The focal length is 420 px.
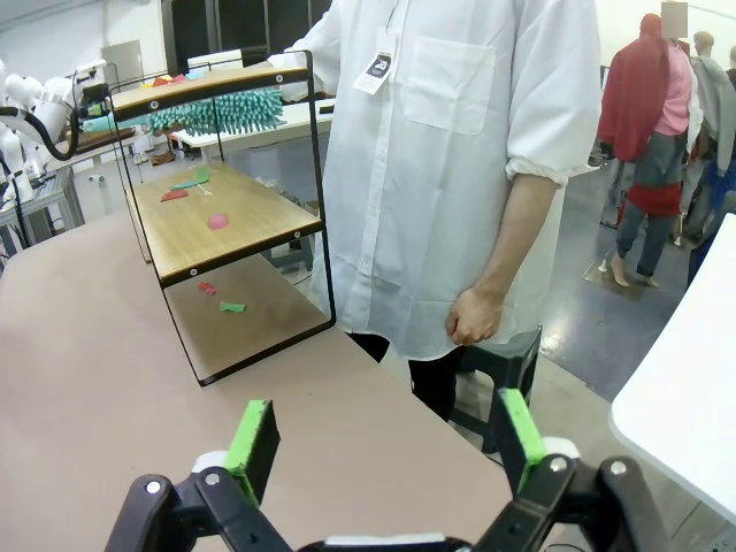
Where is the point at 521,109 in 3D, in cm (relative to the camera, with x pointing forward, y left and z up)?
(46.2, -19.2, 22.1)

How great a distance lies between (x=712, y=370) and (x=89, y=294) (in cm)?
108.2

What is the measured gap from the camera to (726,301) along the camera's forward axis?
59.1 centimetres

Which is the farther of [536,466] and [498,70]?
[498,70]

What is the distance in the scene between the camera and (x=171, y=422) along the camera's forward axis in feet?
1.444

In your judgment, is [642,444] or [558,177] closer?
[642,444]

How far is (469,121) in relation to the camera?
498mm

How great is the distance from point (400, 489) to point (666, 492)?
49.18 inches

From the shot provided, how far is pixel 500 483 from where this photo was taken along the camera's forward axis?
0.369 meters

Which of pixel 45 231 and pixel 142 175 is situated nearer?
pixel 45 231

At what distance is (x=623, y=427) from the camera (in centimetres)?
40.9

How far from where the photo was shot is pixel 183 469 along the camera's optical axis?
38.5cm

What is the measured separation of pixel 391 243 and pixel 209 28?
743.1 centimetres

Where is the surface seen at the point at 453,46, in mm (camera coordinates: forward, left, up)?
(465, -110, 309)

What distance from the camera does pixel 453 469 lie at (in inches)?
15.28

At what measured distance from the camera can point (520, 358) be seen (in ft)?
3.688

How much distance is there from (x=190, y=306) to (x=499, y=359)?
2.833 feet

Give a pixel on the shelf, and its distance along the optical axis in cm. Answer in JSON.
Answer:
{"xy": [247, 224], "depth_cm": 50.2}
